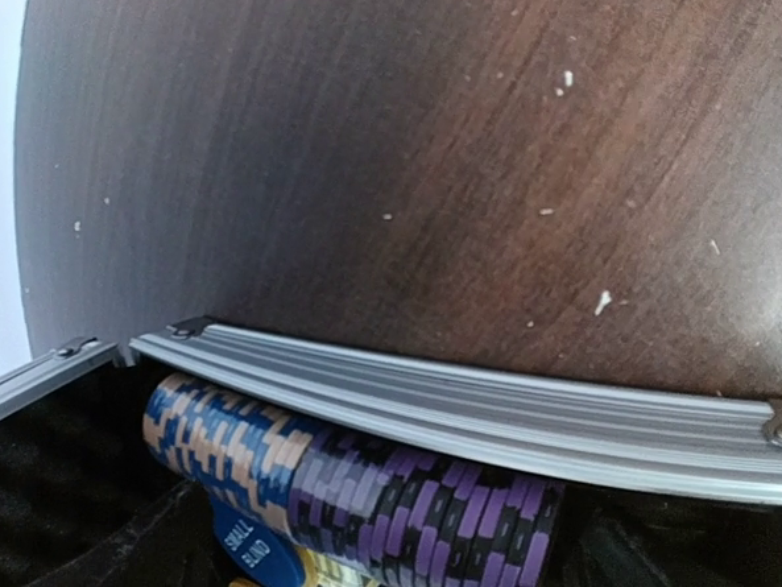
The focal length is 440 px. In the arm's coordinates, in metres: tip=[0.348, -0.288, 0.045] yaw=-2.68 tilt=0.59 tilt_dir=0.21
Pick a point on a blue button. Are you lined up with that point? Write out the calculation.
Blue button: pixel (251, 548)
Going straight down, the gripper lands at: (385, 513)
Error right in the image ≈ -0.057 m
Error up in the image ≈ -0.054 m
Image right, in the arm's axes = (cos(yaw), sin(yaw)) = (cos(-2.68), sin(-2.68)) = (-0.895, -0.445)
Image up, in the arm's axes = (-sin(yaw), cos(yaw)) = (0.445, -0.895)
Move = error right * image right + error up * image up = -0.057 * (-0.895, -0.445) + (-0.054) * (0.445, -0.895) = (0.027, 0.074) m
Target = tip + move = (0.348, -0.288) + (0.027, 0.074) = (0.375, -0.214) m
Length of the move = sqrt(0.027^2 + 0.074^2) = 0.079 m
Lined up (within 0.02 m)? 0.079 >= 0.02, so no
